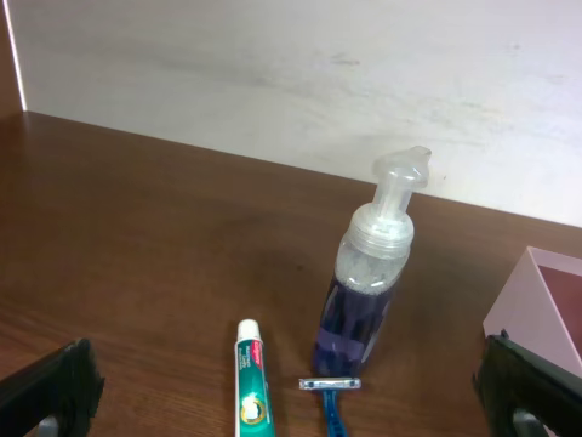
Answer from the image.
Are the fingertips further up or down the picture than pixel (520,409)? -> up
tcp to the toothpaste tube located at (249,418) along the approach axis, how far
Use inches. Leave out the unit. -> 3.7
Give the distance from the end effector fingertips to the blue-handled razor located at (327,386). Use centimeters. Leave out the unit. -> 21.2
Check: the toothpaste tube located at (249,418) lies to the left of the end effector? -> yes
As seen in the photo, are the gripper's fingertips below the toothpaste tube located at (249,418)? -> no
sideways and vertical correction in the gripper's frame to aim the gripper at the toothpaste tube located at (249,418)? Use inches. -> left: 1.0, down: 5.8
